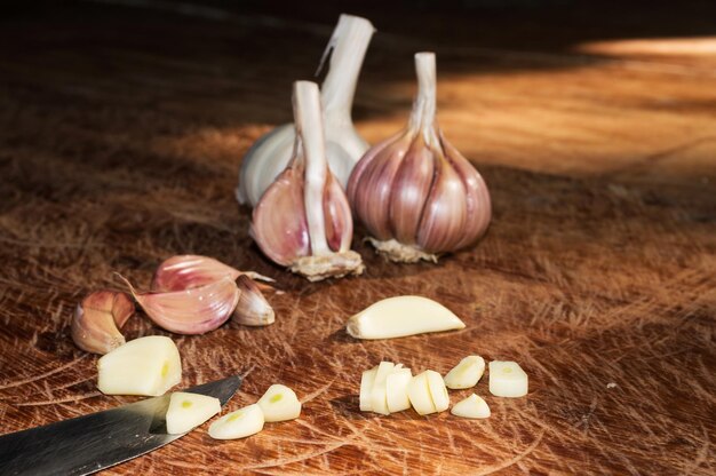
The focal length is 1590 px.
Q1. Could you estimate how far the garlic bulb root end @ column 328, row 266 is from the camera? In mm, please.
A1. 519 millimetres.

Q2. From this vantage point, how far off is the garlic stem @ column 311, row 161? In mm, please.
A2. 525 millimetres.

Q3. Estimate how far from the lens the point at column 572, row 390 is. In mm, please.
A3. 456 millimetres.

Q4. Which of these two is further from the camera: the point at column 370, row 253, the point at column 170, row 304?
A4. The point at column 370, row 253.

